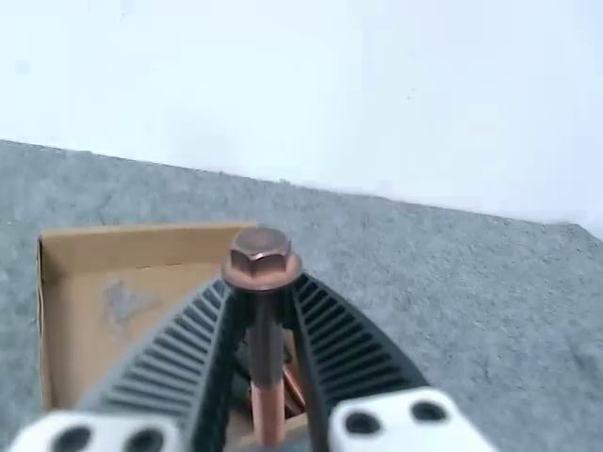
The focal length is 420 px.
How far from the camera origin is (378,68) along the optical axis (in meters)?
0.421

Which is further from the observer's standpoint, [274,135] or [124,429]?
[274,135]

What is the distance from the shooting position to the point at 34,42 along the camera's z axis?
0.364m

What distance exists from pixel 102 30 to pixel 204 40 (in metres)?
0.086

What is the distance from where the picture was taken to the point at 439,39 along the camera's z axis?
408 millimetres

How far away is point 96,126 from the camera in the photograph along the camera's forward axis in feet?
1.397

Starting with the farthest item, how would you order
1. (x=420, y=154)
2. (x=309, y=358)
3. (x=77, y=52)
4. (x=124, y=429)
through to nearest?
(x=420, y=154)
(x=77, y=52)
(x=309, y=358)
(x=124, y=429)

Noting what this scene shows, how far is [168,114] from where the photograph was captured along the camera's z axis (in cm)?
42.7

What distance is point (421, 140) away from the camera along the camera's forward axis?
493 millimetres

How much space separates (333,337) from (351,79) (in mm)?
378

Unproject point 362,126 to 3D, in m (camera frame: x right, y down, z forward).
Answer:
(0.068, -0.113, 0.468)

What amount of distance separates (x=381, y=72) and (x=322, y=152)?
10.6 cm

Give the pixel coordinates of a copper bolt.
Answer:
(260, 260)

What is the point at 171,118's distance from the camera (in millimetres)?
430

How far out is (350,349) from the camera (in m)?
0.091

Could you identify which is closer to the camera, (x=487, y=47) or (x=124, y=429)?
(x=124, y=429)

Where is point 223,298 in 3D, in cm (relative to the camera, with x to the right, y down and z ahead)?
(-1.9, 1.8, 10.7)

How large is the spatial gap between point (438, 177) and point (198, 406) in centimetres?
50.7
